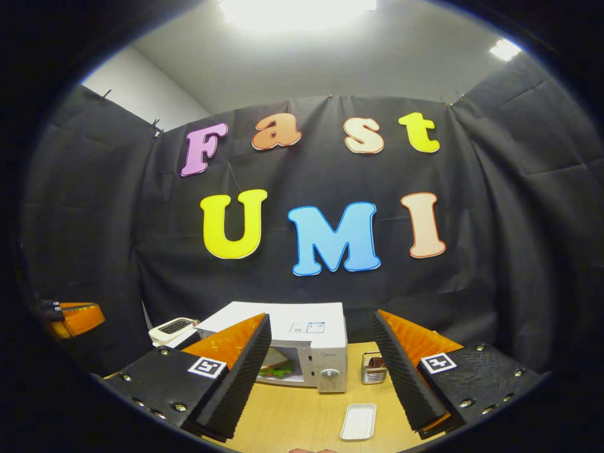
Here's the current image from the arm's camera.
farther one between the spot at 437,129 and the food at pixel 279,367	spot at 437,129
range to the spot at 281,313 (centimetres)	56.7
depth to the spot at 190,161 (centimetres)	85.6
farther from lens, the spot at 469,211 or the spot at 408,109	spot at 408,109
lens-to-spot at 258,202 distance (centimetres)	79.0
the spot at 282,180 distance to camera (centimetres)	80.8
estimated 3D distance, the food at pixel 279,367 to the spot at 469,211 (centimetres)	101.3
